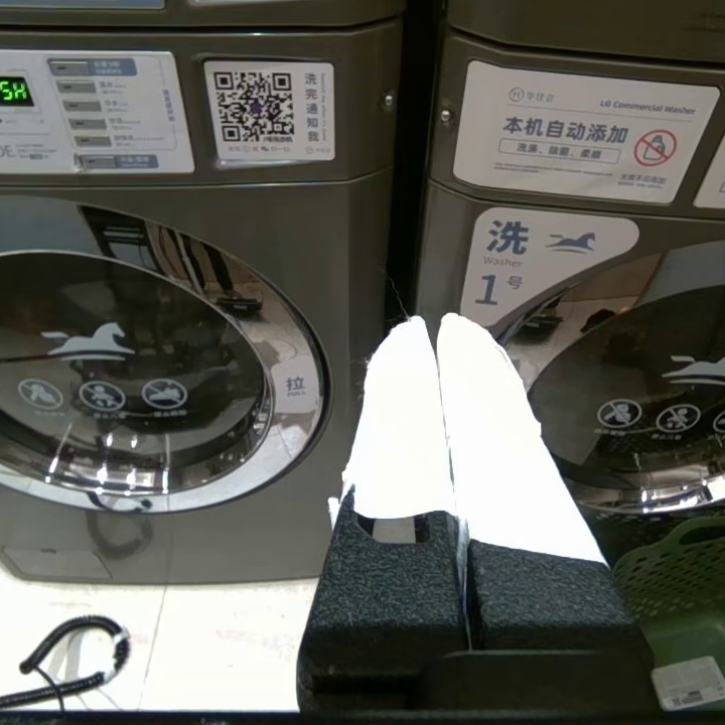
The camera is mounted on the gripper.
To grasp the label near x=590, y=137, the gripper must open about 4 inches.
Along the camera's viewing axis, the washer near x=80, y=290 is 27 inches out.
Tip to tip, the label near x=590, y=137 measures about 7 inches.
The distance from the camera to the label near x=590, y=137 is 21 inches.
